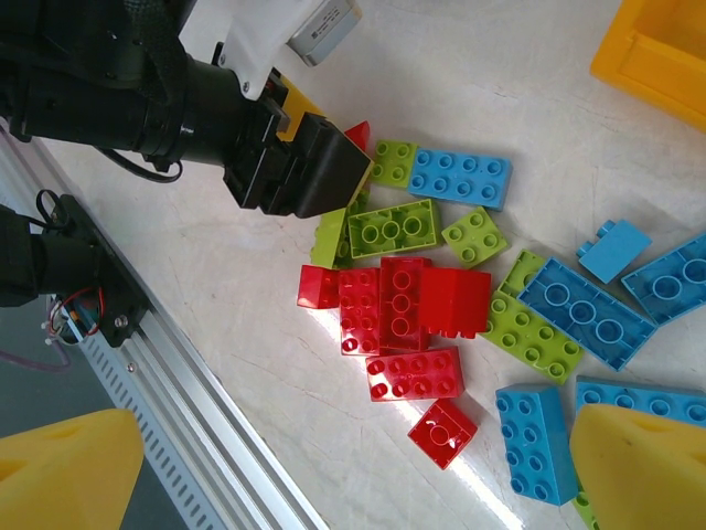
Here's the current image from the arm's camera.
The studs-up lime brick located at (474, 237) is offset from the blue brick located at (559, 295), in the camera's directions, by 0.038 meters to the left, 0.035 meters up and 0.036 meters forward.
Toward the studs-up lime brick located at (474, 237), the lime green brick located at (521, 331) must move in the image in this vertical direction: up.
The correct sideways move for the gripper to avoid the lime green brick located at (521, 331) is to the left.
